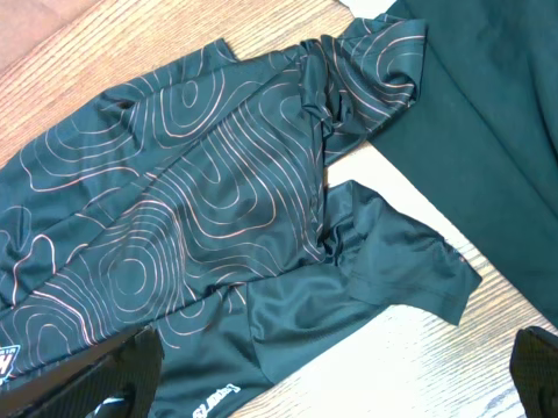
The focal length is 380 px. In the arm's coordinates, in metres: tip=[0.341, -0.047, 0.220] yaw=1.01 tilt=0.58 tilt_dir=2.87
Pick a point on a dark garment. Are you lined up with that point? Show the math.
Dark garment: pixel (550, 143)
Spot straight below the gripper: (385, 282)
Error right in the picture ≈ 0.127 m
Error up in the picture ≈ 0.109 m
Picture right, in the arm's axes = (cos(yaw), sin(yaw)) = (cos(1.01), sin(1.01)) = (0.532, 0.847)
Picture up, in the arm's axes = (-sin(yaw), cos(yaw)) = (-0.847, 0.532)
Move = error right · picture right + error up · picture up = 0.127 · (0.532, 0.847) + 0.109 · (-0.847, 0.532) = (-0.025, 0.166) m
New position = tip + move = (0.341, -0.047) + (-0.025, 0.166) = (0.316, 0.119) m
Distance to move = √((-0.025)² + 0.166²) = 0.168 m
Lined up (within 0.02 m)? 0.168 ≥ 0.02, so no
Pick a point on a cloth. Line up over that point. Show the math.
Cloth: pixel (159, 209)
Spot straight below the gripper: (385, 282)
Error right in the picture ≈ -0.220 m
Error up in the picture ≈ 0.065 m
Picture right, in the arm's axes = (cos(yaw), sin(yaw)) = (cos(1.01), sin(1.01)) = (0.532, 0.847)
Picture up, in the arm's axes = (-sin(yaw), cos(yaw)) = (-0.847, 0.532)
Move = error right · picture right + error up · picture up = -0.220 · (0.532, 0.847) + 0.065 · (-0.847, 0.532) = (-0.172, -0.152) m
New position = tip + move = (0.341, -0.047) + (-0.172, -0.152) = (0.169, -0.199) m
Distance to move = √((-0.172)² + (-0.152)²) = 0.230 m
Lined up before the move (within 0.02 m)? 0.230 ≥ 0.02, so no
